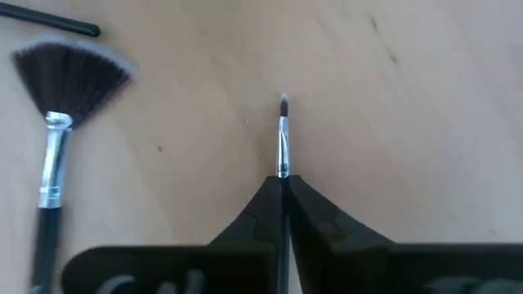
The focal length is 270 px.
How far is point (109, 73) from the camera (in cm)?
11.5
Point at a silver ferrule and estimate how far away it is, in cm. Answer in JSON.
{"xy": [59, 121], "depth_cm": 11.5}
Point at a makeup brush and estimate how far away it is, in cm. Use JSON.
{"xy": [73, 73], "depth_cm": 11.5}
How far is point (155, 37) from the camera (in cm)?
11.4
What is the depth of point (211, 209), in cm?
11.6
